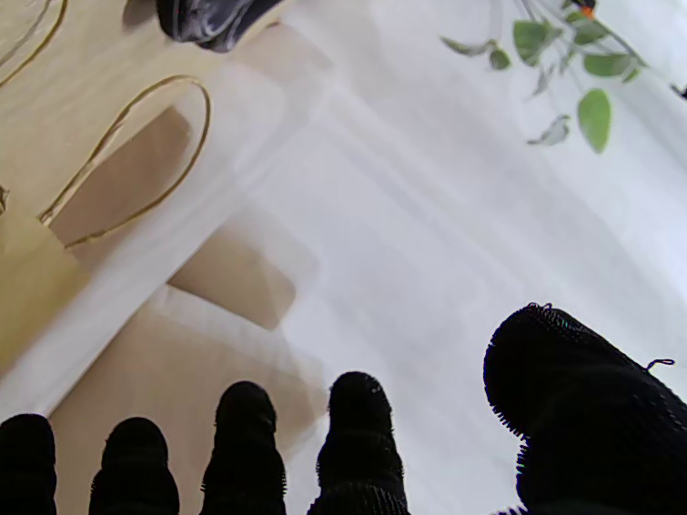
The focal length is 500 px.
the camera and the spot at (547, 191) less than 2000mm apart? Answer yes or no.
Yes
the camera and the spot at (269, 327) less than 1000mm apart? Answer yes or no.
Yes
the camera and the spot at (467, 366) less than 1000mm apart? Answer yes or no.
Yes
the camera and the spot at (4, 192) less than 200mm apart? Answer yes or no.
Yes
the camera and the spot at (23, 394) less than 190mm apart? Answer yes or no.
No
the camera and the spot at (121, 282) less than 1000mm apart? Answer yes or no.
Yes
